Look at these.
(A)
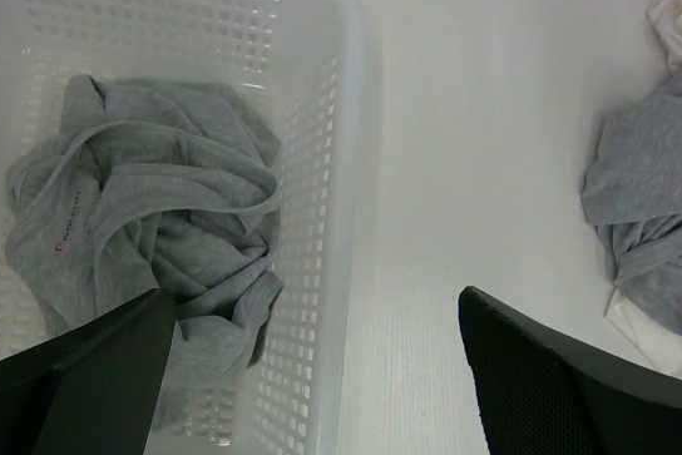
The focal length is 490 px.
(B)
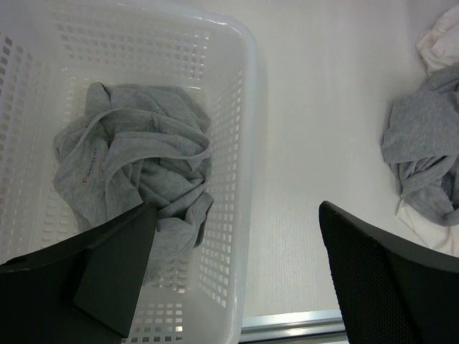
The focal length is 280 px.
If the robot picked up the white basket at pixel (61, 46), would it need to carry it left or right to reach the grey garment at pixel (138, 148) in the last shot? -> right
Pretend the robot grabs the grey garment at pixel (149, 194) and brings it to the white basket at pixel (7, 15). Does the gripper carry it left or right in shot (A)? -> left
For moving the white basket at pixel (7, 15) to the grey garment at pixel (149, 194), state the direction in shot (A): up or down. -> down
